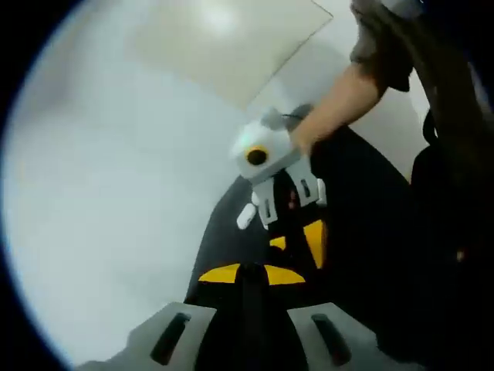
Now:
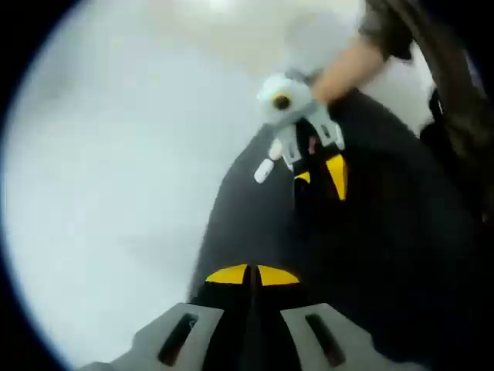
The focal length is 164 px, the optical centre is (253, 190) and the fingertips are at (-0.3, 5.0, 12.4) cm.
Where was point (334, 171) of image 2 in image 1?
[311, 239]
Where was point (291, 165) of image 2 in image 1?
[267, 225]
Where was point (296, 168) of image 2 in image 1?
[272, 231]
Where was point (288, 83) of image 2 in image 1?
[265, 134]
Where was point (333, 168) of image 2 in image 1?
[310, 237]
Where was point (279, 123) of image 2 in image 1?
[255, 178]
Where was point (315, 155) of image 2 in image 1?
[294, 212]
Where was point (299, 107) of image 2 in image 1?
[276, 160]
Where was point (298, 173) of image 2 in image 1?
[273, 237]
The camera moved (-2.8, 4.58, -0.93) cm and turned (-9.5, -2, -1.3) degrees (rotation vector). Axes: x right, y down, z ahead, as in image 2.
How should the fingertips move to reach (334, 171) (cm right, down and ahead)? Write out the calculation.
In image 1: (311, 239)
Lens distortion: too large to triangulate
Depth by eye ≈ 17.4 cm
Right of the camera ≈ 9.5 cm
Down from the camera ≈ -2.3 cm
Offset = (right, down, depth) - fingertips = (9.5, -2.3, 17.4) - (-0.3, 5.0, 12.4) = (9.8, -7.3, 5.0) cm
Between the fingers? no
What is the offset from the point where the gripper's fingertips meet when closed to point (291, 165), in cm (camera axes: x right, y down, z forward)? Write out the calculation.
In image 1: (267, 225)
Lens distortion: small
Corrected for the turn = (267, 225) rotated by (9.5, 2, 1.3) degrees = (272, 198)
Disparity in y = 198 - 165 = 33 px
Pixels from centre = 198 - 190 = 8 px
Depth = (focal length * move down - pixels from centre * move ahead) / disparity = (164 * 4.58 - 8 * (-0.93)) / 33 = (751.12 - (-7.44)) / 33 = 758.56 / 33 = 23.0 cm
Right of the camera ≈ 5.5 cm
Down from the camera ≈ -3.7 cm
Offset = (right, down, depth) - fingertips = (5.5, -3.7, 23.0) - (-0.3, 5.0, 12.4) = (5.8, -8.7, 10.6) cm
Between the fingers? no
